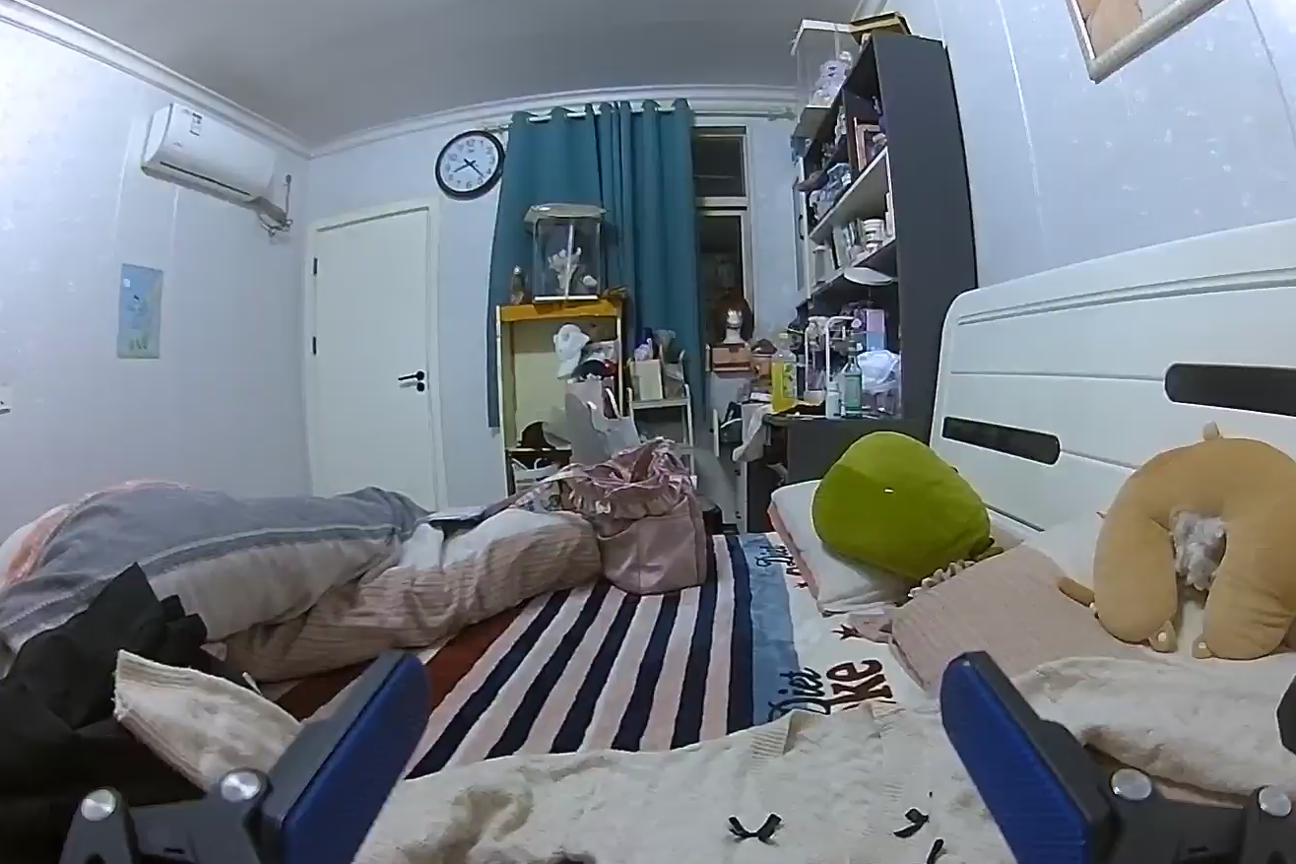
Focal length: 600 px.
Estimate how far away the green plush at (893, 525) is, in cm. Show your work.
Real size ≈ 22.5 cm
Endpoints: (863, 562), (947, 463)
Size in the image = √((947 − 863)² + (562 − 463)²) = 130 px
Depth = focal length × real size ÷ size in the image = 600 × 22.5 ÷ 130 = 103.8 cm
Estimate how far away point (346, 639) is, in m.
0.754
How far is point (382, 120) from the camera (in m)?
2.918
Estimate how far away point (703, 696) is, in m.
0.758
